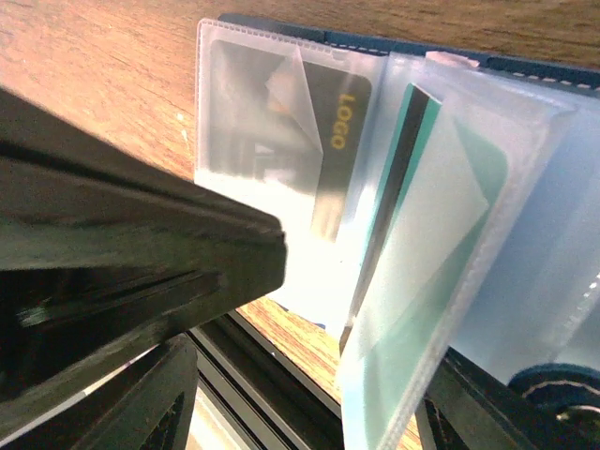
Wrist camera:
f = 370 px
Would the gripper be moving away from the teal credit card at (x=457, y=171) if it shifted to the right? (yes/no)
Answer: No.
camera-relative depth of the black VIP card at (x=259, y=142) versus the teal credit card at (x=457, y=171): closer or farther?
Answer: farther
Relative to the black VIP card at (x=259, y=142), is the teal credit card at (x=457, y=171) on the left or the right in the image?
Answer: right
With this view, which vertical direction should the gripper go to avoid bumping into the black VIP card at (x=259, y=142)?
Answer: down
